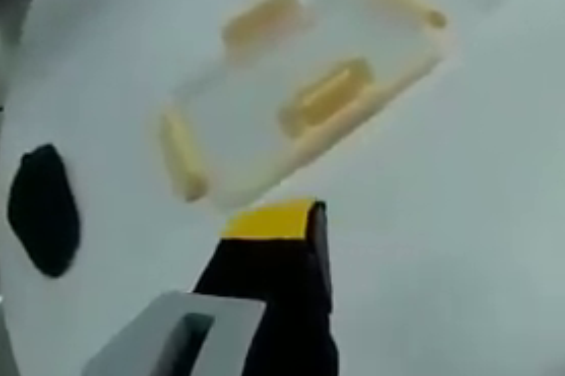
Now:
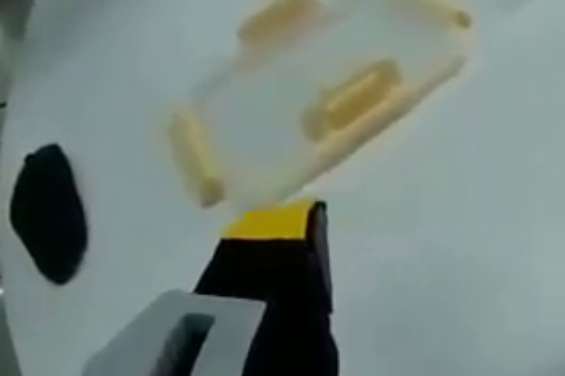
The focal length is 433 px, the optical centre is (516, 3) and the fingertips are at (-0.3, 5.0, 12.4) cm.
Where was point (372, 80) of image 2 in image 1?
[346, 77]
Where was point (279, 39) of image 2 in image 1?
[261, 41]
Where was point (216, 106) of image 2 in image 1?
[200, 106]
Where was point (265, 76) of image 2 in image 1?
[246, 76]
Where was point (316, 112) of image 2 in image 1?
[292, 109]
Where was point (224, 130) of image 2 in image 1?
[209, 129]
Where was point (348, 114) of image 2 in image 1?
[323, 111]
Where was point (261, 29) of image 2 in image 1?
[244, 31]
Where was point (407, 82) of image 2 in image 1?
[380, 79]
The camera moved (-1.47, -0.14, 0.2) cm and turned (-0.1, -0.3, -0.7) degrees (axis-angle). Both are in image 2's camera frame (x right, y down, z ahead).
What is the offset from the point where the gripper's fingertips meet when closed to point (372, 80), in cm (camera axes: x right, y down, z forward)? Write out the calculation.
In image 1: (346, 77)
Lens distortion: too large to triangulate
Depth ≈ 20.6 cm
Right of the camera ≈ -7.2 cm
Down from the camera ≈ 3.9 cm
Offset = (right, down, depth) - fingertips = (-7.2, 3.9, 20.6) - (-0.3, 5.0, 12.4) = (-6.9, -1.1, 8.2) cm
Between the fingers? no
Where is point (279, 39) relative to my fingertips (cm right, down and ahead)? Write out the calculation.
In image 1: (261, 41)
Lens distortion: too large to triangulate
Depth ≈ 25.6 cm
Right of the camera ≈ -15.8 cm
Down from the camera ≈ 2.4 cm
Offset = (right, down, depth) - fingertips = (-15.8, 2.4, 25.6) - (-0.3, 5.0, 12.4) = (-15.5, -2.6, 13.2) cm
Between the fingers? no
